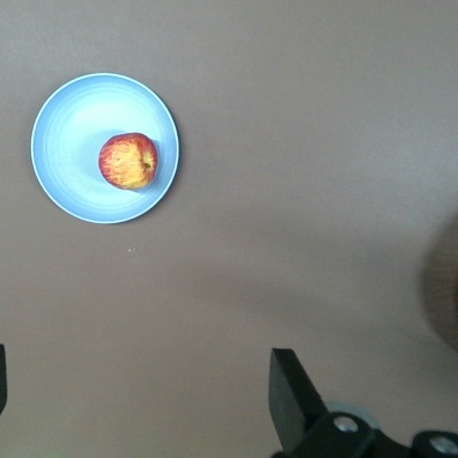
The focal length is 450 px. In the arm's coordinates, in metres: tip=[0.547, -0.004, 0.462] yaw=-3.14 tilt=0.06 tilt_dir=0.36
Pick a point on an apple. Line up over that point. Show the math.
Apple: at (127, 162)
Going straight down, the gripper lands at: (178, 212)
Error right in the image ≈ -0.058 m
Error up in the image ≈ 0.072 m
Image right, in the arm's axes = (cos(yaw), sin(yaw)) = (cos(-3.14), sin(-3.14)) = (-1.000, -0.002)
Image up, in the arm's axes = (-sin(yaw), cos(yaw)) = (0.002, -1.000)
Move = error right · image right + error up · image up = -0.058 · (-1.000, -0.002) + 0.072 · (0.002, -1.000) = (0.058, -0.072) m
Target = tip + move = (0.547, -0.004) + (0.058, -0.072) = (0.605, -0.076) m
Length of the move = √(0.058² + (-0.072)²) = 0.092 m
Lined up to begin with (within 0.02 m)? 0.092 ≥ 0.02, so no
